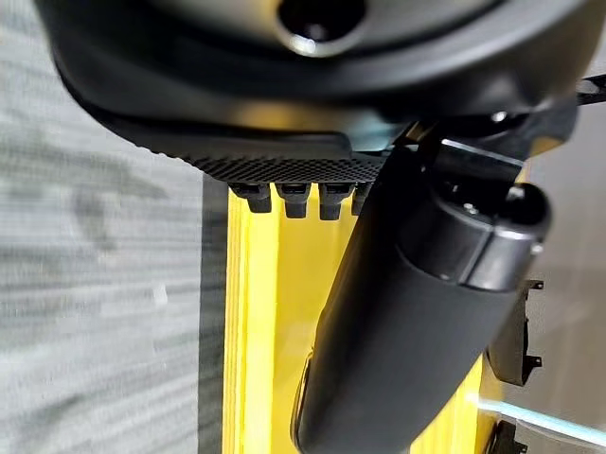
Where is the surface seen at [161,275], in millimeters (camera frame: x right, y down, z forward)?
(-319, 69, 600)

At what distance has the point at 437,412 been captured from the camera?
0.07 meters

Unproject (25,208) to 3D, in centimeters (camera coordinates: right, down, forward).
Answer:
(-44.3, -5.3, 43.4)

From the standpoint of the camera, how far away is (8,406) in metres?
0.44

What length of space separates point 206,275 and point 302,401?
2.108 feet

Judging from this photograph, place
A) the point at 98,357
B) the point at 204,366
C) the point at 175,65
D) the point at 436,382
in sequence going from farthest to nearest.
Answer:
the point at 204,366
the point at 98,357
the point at 436,382
the point at 175,65

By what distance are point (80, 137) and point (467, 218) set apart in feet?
2.02

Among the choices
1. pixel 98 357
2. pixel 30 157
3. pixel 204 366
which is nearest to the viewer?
pixel 30 157

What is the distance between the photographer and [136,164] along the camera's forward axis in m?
0.54

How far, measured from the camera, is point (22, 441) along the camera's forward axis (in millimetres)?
460

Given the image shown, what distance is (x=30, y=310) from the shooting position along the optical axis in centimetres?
45.5

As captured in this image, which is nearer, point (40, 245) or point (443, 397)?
point (443, 397)

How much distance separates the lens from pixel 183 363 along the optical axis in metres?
0.66

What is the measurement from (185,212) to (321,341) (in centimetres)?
62.1

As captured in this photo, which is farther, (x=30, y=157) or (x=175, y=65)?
(x=30, y=157)

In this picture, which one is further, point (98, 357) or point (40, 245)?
point (98, 357)

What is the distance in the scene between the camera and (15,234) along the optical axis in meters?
0.43

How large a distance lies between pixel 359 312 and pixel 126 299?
2.049 ft

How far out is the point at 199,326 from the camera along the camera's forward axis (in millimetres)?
681

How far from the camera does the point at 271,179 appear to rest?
98mm

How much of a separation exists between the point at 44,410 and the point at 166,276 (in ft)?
0.94

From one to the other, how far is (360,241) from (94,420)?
0.72 metres

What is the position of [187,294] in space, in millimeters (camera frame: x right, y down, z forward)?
(-286, 118, 649)
